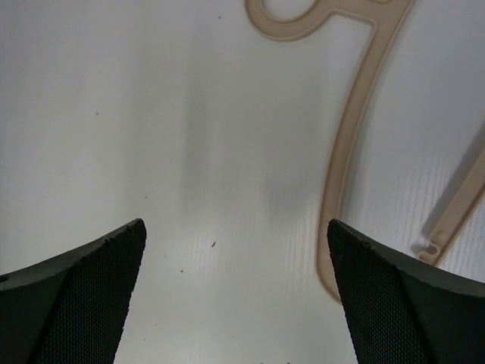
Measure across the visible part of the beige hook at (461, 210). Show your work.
True size ≈ 1.6 cm
Opposite edges: (450, 203), (470, 216)
Size in the image = √((470 - 450)² + (216 - 203)²) = 24 px
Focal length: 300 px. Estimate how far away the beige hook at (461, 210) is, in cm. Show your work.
Distance = focal length · true size / size in the image = 300 · 1.6 / 24 = 20.0 cm
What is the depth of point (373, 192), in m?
0.228
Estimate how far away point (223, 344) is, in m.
0.286
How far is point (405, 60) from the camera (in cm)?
21.5
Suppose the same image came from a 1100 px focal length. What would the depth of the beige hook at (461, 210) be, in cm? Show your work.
Distance = focal length · true size / size in the image = 1100 · 1.6 / 24 = 73.3 cm
